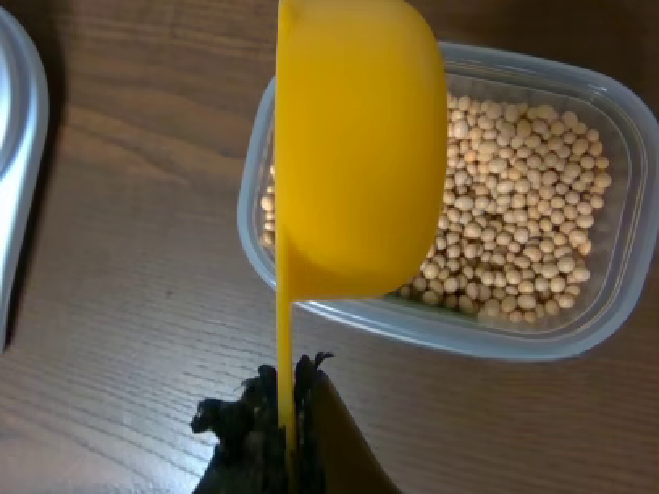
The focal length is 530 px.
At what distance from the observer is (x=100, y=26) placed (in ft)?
0.994

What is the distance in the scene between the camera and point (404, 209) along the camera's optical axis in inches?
3.57

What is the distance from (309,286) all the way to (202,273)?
223 mm

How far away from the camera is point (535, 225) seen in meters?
0.242

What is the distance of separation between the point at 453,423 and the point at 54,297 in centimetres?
24.5

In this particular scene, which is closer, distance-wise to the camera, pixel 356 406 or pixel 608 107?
pixel 608 107

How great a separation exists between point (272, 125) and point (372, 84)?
0.140 metres

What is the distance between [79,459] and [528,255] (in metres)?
0.283

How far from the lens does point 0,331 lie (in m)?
0.306

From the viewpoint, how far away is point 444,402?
11.29 inches

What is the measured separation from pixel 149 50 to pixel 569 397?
29.9cm

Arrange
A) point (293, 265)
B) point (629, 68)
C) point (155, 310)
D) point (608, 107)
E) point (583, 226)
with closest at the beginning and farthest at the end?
point (293, 265) → point (608, 107) → point (583, 226) → point (629, 68) → point (155, 310)

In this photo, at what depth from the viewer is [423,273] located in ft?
0.775

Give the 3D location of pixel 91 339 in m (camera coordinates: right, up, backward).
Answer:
(-0.146, -0.057, -0.309)

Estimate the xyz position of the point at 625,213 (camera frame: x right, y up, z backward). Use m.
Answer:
(0.113, 0.013, -0.213)

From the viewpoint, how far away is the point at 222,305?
0.982 feet

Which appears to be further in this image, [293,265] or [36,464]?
[36,464]

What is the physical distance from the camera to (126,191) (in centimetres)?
30.4

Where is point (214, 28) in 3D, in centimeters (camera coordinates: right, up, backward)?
(-6.8, 12.8, -29.5)

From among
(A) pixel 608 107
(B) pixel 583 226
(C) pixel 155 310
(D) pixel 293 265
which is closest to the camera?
(D) pixel 293 265

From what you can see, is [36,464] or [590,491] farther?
[36,464]

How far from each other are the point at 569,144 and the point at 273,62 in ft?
0.519

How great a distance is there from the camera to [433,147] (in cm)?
9.2
